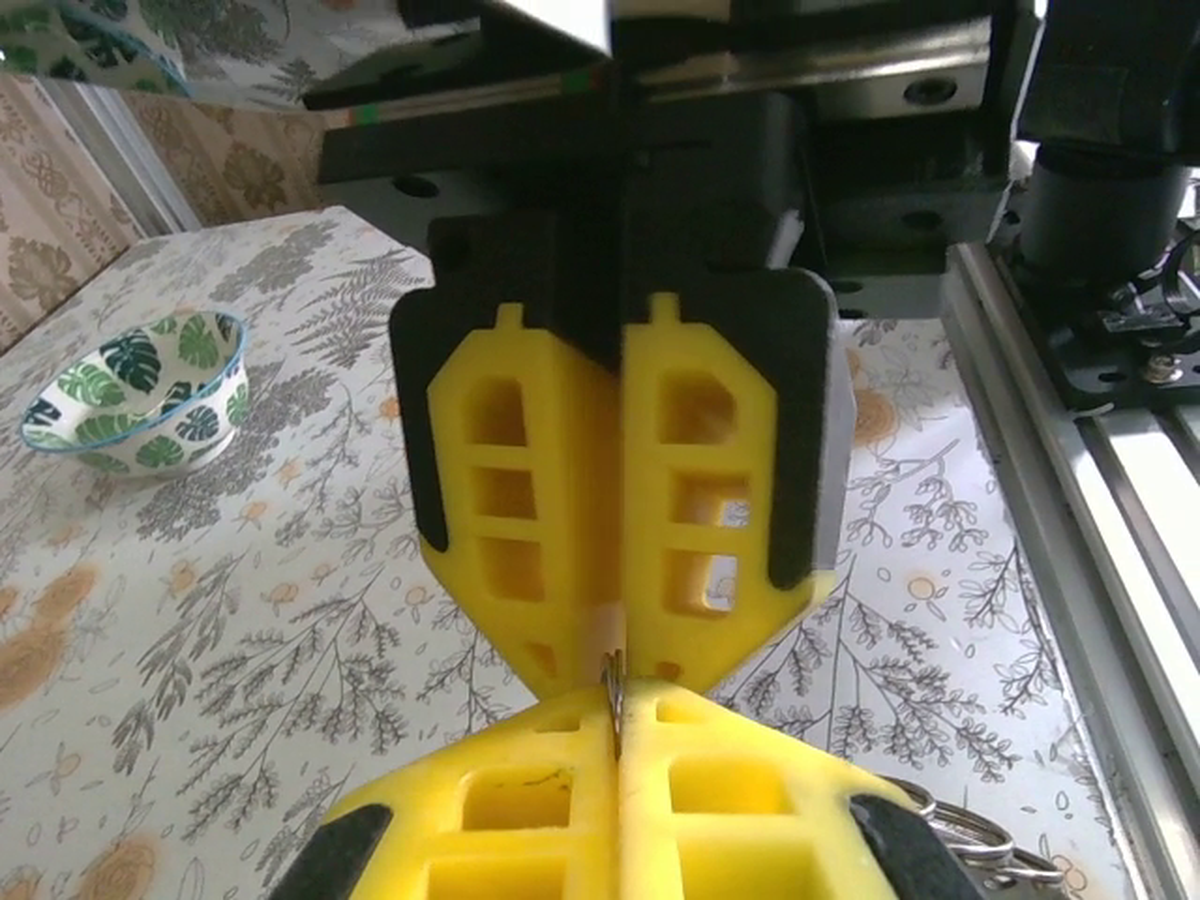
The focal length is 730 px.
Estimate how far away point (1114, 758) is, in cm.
21.2
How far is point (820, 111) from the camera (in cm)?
9.4
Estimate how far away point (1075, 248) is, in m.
0.33
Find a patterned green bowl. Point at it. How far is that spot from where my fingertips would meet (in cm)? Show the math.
Where the fingertips would meet: pixel (620, 718), depth ≈ 9.4 cm
Patterned green bowl: pixel (164, 422), depth ≈ 36.6 cm
Ahead = object depth - fingertip depth = 36.6 - 9.4 = 27.2 cm
Right of the fingertips ≈ -22.5 cm
Down from the fingertips ≈ -4.9 cm
Total distance = sqrt(ahead^2 + right^2 + down^2) = sqrt(27.2^2 + (-22.5)^2 + (-4.9)^2) = 35.6 cm
